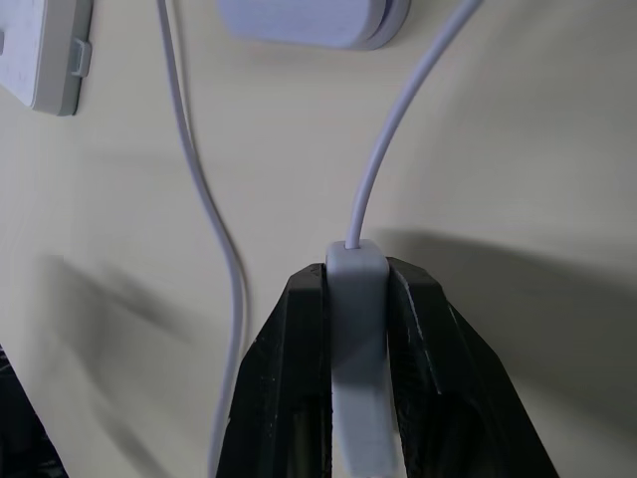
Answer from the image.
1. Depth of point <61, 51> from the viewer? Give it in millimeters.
275
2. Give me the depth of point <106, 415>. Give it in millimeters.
277
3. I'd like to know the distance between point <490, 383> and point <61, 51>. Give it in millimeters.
335
